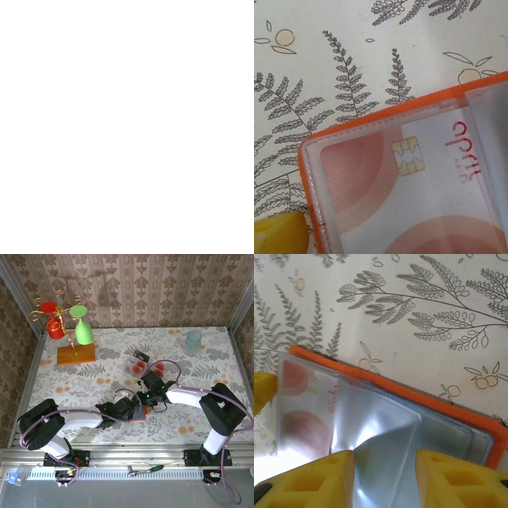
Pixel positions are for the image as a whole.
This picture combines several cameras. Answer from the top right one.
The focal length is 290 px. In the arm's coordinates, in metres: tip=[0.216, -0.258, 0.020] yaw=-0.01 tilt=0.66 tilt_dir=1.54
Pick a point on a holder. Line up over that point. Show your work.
Holder: at (380, 113)
Spot straight below the gripper: (425, 224)
Error right in the image ≈ -0.016 m
Error up in the image ≈ 0.037 m
Image right, in the arm's axes = (cos(yaw), sin(yaw)) = (cos(-0.01), sin(-0.01)) = (1.000, -0.010)
Image up, in the arm's axes = (-sin(yaw), cos(yaw)) = (0.010, 1.000)
Move = error right · image right + error up · image up = -0.016 · (1.000, -0.010) + 0.037 · (0.010, 1.000) = (-0.016, 0.037) m
Goal = tip + move = (0.216, -0.258) + (-0.016, 0.037) = (0.200, -0.221) m
Distance to move = √((-0.016)² + 0.037²) = 0.040 m
Lined up already (within 0.02 m)? 0.040 ≥ 0.02, so no
